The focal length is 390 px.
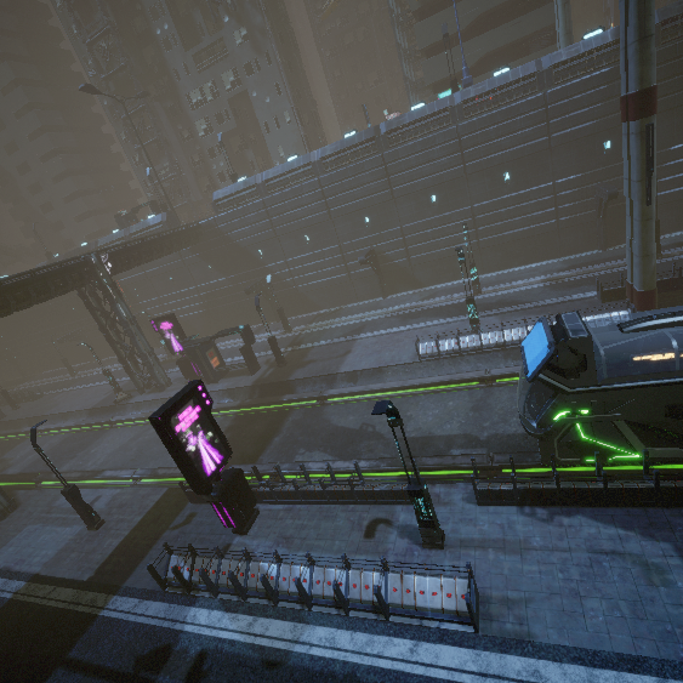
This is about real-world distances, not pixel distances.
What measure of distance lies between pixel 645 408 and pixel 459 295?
21354mm

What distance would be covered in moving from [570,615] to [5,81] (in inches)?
3249

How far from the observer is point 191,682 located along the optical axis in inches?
407

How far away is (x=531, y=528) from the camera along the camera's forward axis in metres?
11.3

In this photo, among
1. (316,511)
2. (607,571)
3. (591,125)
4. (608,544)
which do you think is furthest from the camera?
(591,125)

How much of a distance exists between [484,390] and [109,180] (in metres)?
71.1

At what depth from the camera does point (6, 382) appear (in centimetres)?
6191

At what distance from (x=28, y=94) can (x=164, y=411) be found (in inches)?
2725

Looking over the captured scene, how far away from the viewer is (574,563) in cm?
1001

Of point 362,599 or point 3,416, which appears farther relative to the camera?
point 3,416

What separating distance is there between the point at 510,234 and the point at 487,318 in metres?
10.5

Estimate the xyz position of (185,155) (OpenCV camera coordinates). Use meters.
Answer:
(-20.87, -24.64, 53.06)

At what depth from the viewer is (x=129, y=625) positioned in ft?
41.6

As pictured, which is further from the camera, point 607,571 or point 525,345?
point 525,345

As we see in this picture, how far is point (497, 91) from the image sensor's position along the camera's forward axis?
94.8ft

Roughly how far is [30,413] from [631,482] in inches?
2007

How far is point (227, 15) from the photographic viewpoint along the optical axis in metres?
44.4

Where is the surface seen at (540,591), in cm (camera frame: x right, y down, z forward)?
(510, 642, 965)

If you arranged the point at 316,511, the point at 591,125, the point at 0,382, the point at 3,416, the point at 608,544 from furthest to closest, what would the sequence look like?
1. the point at 0,382
2. the point at 3,416
3. the point at 591,125
4. the point at 316,511
5. the point at 608,544

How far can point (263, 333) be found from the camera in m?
40.0

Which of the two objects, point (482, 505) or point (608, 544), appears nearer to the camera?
point (608, 544)

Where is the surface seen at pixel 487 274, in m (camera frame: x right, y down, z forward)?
(12.68, -5.73, 34.00)

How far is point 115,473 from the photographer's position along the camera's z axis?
2344 cm
